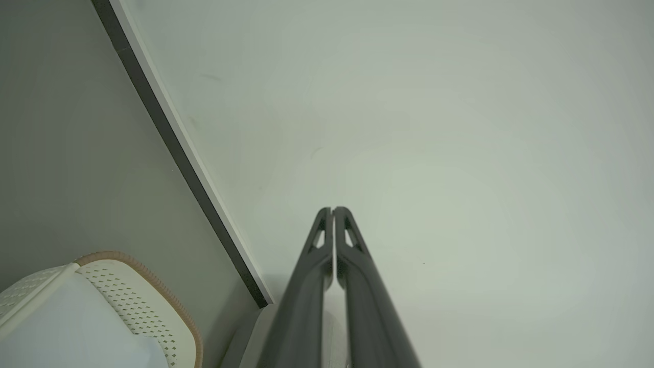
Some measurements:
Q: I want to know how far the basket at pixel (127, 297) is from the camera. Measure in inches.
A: about 15.7 in
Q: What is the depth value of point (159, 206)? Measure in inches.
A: about 23.0 in
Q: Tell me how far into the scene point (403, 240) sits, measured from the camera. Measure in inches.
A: about 28.0 in
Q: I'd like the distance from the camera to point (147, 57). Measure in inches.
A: about 20.8 in
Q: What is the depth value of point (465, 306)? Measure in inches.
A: about 32.2 in
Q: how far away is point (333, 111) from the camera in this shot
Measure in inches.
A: about 21.7 in
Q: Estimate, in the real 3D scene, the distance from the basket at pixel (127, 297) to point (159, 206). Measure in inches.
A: about 9.7 in
